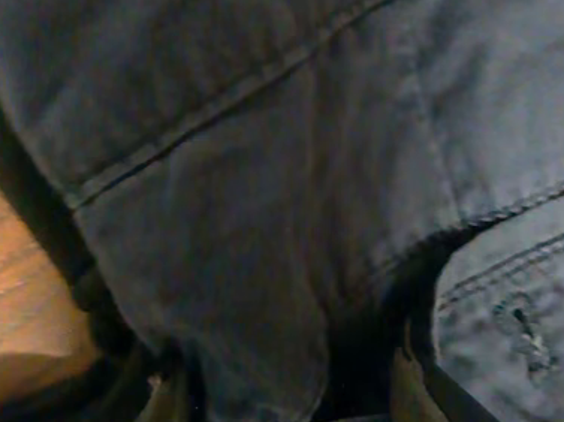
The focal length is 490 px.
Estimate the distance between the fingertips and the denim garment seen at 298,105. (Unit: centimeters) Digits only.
5.8
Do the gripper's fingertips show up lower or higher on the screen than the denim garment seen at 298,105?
lower
